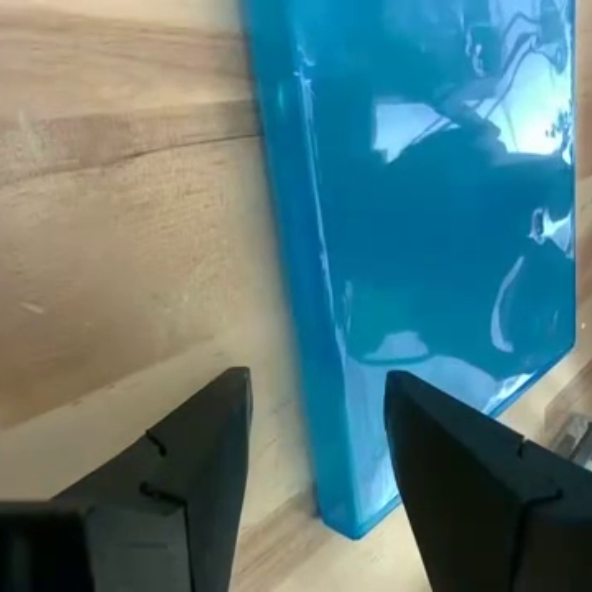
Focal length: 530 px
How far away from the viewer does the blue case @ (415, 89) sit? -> approximately 128 mm
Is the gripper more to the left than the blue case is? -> yes
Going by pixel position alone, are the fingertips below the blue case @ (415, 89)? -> yes
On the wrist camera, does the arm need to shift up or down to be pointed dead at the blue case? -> up
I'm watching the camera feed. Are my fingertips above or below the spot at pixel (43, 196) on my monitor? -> below
